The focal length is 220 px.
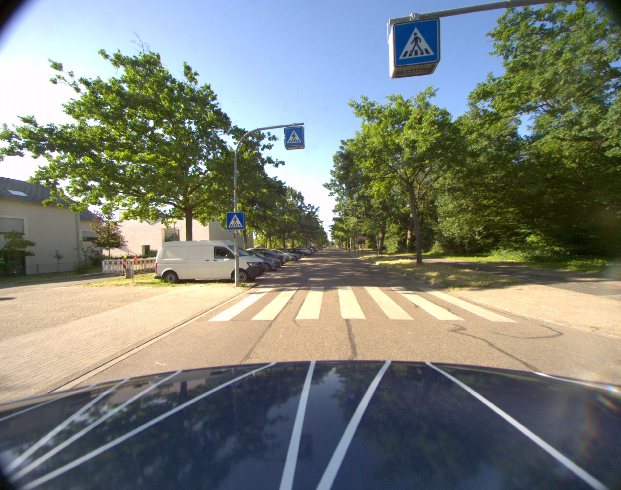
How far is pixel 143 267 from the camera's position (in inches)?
788

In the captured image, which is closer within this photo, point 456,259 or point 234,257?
point 234,257

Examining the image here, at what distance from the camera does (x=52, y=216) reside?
2287 centimetres

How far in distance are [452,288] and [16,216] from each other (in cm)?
3451

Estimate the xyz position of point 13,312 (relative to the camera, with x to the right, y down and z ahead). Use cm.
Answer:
(-904, 206, 687)

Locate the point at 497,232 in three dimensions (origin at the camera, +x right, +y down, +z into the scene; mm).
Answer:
(24021, -1662, 28376)

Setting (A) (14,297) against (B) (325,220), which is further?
(B) (325,220)

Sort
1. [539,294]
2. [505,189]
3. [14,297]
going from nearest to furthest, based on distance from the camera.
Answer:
[539,294], [14,297], [505,189]

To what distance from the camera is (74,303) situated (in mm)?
7740

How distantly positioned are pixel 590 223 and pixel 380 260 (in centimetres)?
1274

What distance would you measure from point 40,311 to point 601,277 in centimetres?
1983

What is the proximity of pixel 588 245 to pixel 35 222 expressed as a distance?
43858 millimetres

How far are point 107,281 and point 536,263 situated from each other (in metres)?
26.6

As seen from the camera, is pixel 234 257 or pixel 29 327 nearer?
pixel 29 327

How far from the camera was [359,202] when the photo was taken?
98.9 feet

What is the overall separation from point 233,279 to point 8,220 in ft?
83.4

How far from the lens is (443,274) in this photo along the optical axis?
1129 centimetres

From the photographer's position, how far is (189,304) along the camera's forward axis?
724cm

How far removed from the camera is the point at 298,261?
27.5 m

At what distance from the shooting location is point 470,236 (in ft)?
76.5

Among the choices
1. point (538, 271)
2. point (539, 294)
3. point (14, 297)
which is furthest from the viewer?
point (538, 271)

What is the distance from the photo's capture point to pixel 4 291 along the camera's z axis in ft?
35.0

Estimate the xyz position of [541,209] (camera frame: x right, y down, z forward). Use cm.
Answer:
(1459, -226, 1388)
